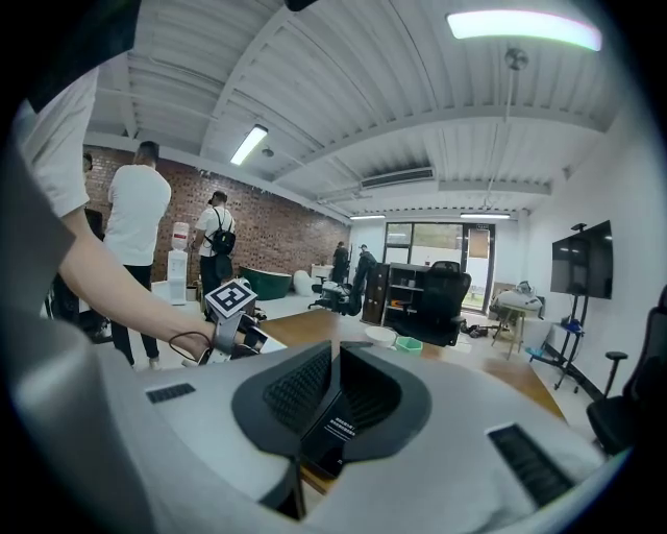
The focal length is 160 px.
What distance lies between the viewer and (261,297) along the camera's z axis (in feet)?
9.395

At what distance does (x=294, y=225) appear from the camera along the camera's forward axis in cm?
405.3

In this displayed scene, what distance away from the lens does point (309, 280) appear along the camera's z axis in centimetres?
398.1

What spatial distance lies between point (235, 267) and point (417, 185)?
391.9 centimetres

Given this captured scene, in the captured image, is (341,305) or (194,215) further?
(194,215)

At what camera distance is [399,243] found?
15.732 ft

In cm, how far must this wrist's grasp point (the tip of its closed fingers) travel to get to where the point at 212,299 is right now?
23.3

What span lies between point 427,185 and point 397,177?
1.806 feet

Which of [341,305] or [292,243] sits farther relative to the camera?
[292,243]

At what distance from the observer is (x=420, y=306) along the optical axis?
158.7cm

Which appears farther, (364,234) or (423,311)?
(364,234)

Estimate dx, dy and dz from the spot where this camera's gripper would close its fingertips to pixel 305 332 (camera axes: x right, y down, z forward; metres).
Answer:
(-0.105, 0.229, 0.494)

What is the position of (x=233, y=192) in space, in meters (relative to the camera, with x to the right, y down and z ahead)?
(-2.074, -1.457, 2.812)

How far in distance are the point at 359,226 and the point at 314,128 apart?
371.1 cm

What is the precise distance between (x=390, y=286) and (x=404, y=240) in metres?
3.191

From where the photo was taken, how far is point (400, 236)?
15.643 ft

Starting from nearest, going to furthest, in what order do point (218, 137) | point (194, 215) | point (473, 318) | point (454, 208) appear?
point (218, 137) < point (194, 215) < point (473, 318) < point (454, 208)

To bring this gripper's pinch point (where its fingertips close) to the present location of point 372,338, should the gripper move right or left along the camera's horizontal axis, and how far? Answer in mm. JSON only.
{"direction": "right", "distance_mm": 104}

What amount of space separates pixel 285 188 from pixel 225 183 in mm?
1459

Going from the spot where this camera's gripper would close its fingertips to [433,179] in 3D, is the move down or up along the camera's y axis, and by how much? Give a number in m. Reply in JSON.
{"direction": "up", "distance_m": 1.395}

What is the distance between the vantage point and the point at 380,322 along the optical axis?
6.745 ft

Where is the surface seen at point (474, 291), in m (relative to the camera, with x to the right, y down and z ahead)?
(3.837, 0.794, 3.416)

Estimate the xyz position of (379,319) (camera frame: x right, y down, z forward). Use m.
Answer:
(0.632, 0.785, 2.044)

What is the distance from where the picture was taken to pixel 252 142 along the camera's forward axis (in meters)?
1.676

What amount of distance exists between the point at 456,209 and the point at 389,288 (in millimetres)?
3536

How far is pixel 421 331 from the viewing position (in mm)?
1272

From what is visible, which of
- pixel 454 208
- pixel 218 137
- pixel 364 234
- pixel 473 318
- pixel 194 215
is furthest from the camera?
pixel 364 234
